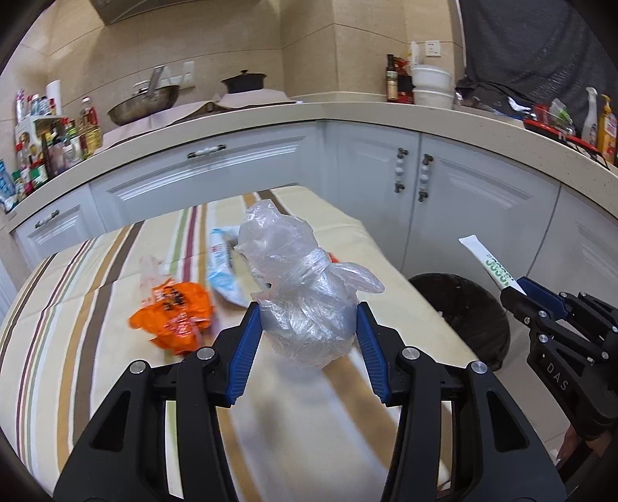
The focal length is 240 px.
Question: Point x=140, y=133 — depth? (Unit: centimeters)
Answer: Close to 54 centimeters.

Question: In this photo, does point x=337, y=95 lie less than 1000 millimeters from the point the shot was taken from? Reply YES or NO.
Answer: YES

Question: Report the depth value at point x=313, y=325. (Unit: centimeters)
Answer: Maybe 11 centimeters.

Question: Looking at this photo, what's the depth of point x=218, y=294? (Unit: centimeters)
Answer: 23 centimeters.

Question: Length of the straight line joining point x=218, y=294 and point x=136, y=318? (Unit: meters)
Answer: It's about 0.10 meters.

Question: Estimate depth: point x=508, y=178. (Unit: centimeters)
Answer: Depth: 31 centimeters.

